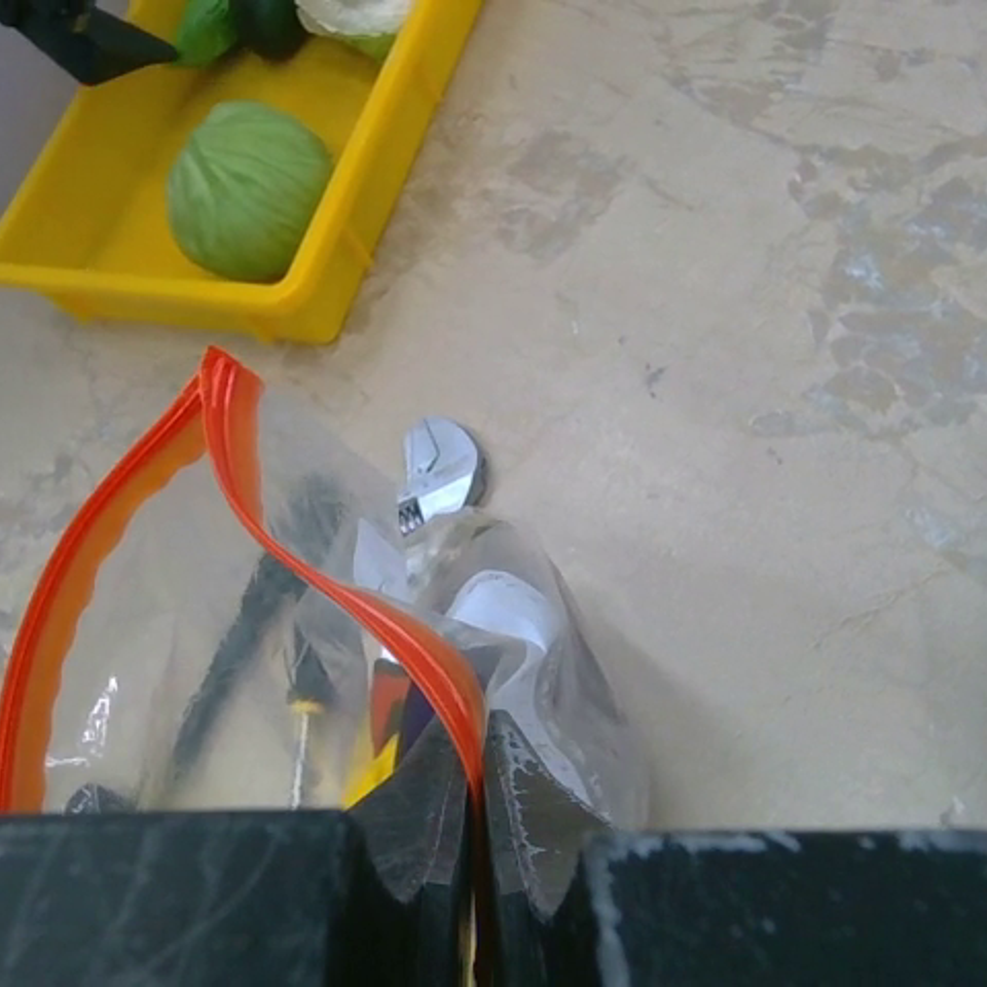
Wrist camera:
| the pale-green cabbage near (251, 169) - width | 7.8 centimeters. |
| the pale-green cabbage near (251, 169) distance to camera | 46.9 centimeters. |
